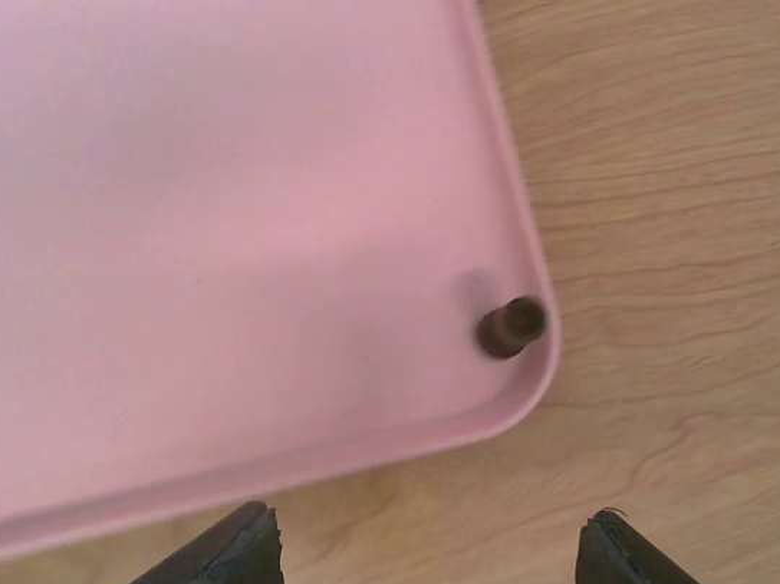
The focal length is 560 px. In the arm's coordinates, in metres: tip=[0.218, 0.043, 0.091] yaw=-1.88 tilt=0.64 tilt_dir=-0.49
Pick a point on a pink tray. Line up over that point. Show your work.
Pink tray: at (249, 221)
Where the gripper would land: (398, 496)
Gap right in the picture: about -0.051 m
Gap up in the picture: about 0.087 m
Picture right, in the arm's axes = (cos(yaw), sin(yaw)) = (cos(-1.88), sin(-1.88)) = (-0.304, -0.953)
Picture up, in the arm's axes = (-sin(yaw), cos(yaw)) = (0.953, -0.304)
Move = gap right * picture right + gap up * picture up = -0.051 * (-0.304, -0.953) + 0.087 * (0.953, -0.304) = (0.098, 0.022) m
New position = tip + move = (0.218, 0.043) + (0.098, 0.022) = (0.316, 0.065) m
Length of the move = sqrt(0.098^2 + 0.022^2) = 0.100 m
Lined up before moving (within 0.02 m)? 0.100 >= 0.02, so no
